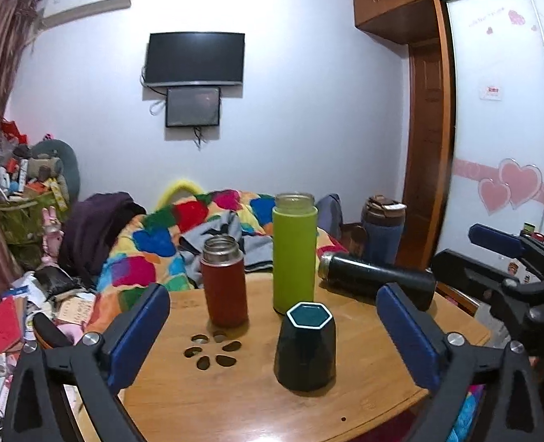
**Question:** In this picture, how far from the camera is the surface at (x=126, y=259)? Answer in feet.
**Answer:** 2.3ft

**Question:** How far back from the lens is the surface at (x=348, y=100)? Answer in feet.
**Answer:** 6.8ft

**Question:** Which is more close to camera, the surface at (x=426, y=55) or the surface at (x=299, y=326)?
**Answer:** the surface at (x=299, y=326)

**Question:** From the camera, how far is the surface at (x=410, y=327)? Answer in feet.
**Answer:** 0.3ft

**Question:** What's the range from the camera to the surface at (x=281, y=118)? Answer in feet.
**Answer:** 6.4ft

